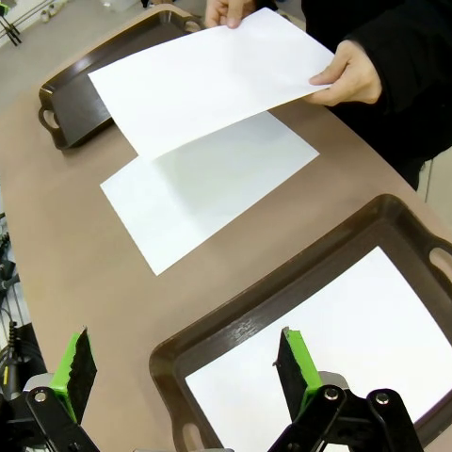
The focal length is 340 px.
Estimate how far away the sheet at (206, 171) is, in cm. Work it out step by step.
Actual size: about 29.9 cm
Edge pixels: (128, 230), (277, 120)
Size in the image = sqrt((277 - 128)^2 + (230 - 120)^2) = 185 px
Distance = focal length * actual size / size in the image = 340 * 29.9 / 185 = 55.0 cm
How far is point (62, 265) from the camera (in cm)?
53.8
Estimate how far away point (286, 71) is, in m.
0.368
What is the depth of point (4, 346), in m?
0.677
